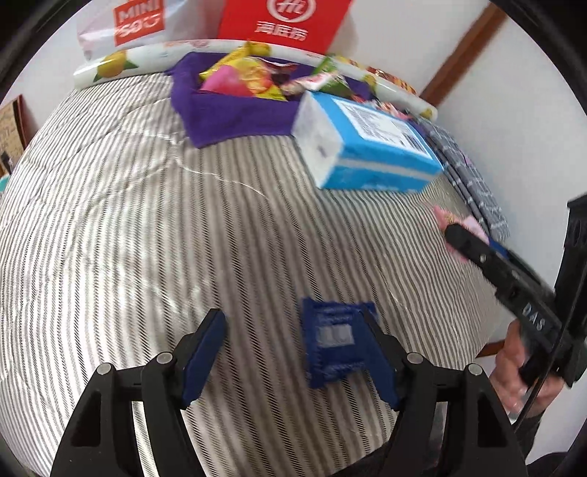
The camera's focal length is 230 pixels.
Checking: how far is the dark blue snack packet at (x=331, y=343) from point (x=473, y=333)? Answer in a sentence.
They're about 7.9 inches apart.
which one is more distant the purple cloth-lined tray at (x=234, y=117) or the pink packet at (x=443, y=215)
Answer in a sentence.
The purple cloth-lined tray is deeper.
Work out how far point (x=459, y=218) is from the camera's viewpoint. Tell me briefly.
Maybe 10.7 inches.
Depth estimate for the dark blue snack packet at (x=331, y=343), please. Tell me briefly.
Roughly 4.8 inches.
